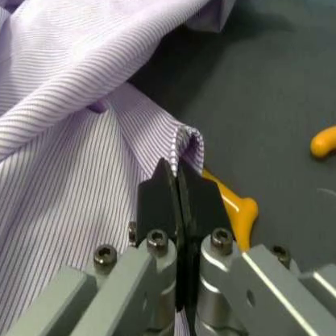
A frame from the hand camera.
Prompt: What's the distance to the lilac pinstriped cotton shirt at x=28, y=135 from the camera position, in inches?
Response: The lilac pinstriped cotton shirt at x=28, y=135 has a depth from the camera of 5.0 in.

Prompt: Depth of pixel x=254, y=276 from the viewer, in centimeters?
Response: From where the picture was taken, pixel x=254, y=276 is about 7.6 cm away.

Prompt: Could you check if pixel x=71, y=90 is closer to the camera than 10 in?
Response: Yes.

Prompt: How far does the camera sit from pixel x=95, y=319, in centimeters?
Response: From the lens, pixel x=95, y=319 is about 6.1 cm away.

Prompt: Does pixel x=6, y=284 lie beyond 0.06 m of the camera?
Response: Yes.

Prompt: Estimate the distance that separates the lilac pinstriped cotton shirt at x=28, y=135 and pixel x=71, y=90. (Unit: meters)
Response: In the real scene, the lilac pinstriped cotton shirt at x=28, y=135 and pixel x=71, y=90 are separated by 0.029 m, point to point.

